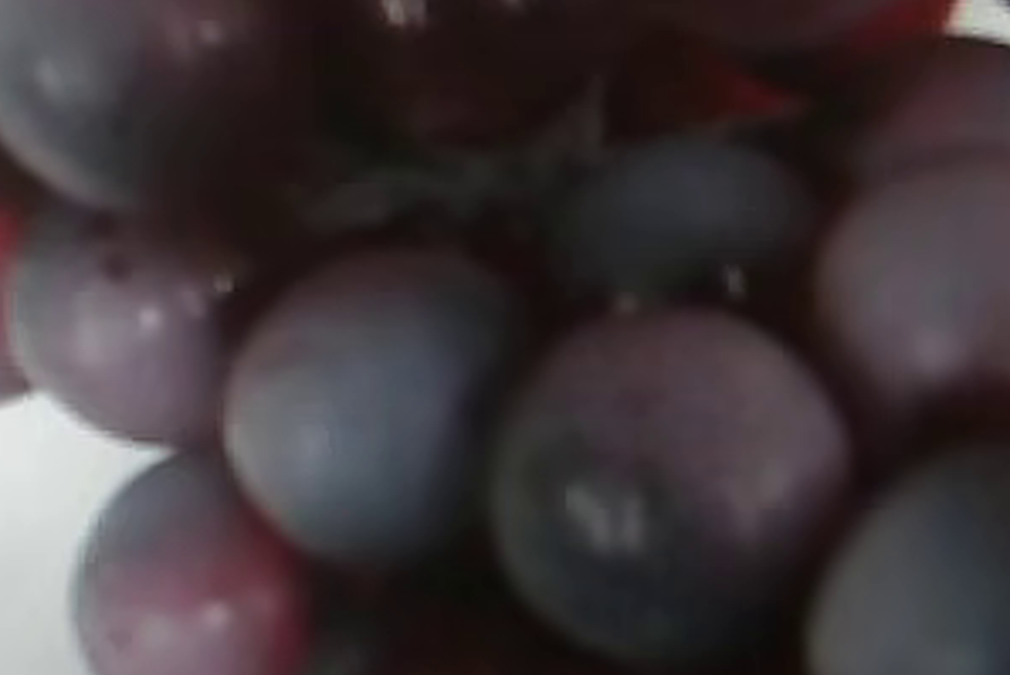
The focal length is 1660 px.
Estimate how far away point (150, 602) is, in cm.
9.6
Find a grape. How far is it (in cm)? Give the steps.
Pixel: (635, 459)
Opposite edges: (529, 383), (792, 581)
Span in the image = √((792 − 529)² + (581 − 383)²) = 329 px
Actual span ≈ 1.7 cm
Distance from the camera = focal length × actual span ÷ span in the image = 1660 × 1.7 ÷ 329 = 8.6 cm
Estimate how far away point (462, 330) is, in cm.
8.9
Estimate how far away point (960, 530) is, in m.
0.078
